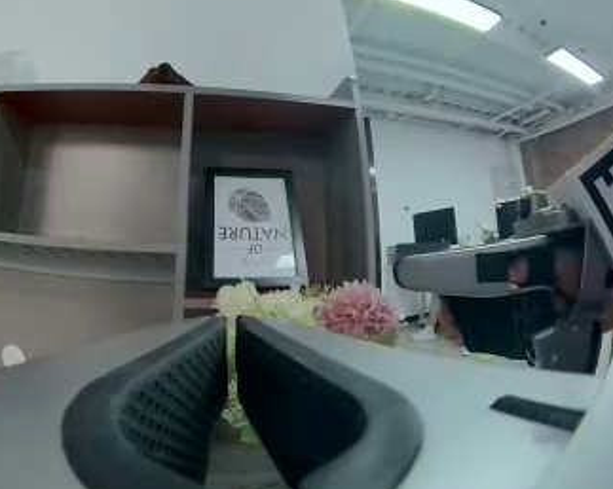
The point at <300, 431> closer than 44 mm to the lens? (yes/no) no
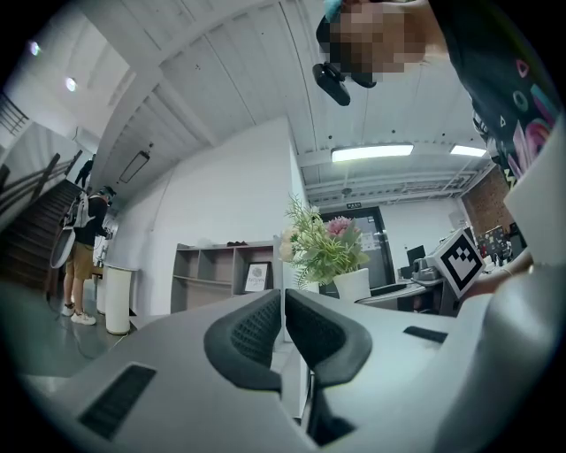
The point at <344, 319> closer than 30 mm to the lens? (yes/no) no
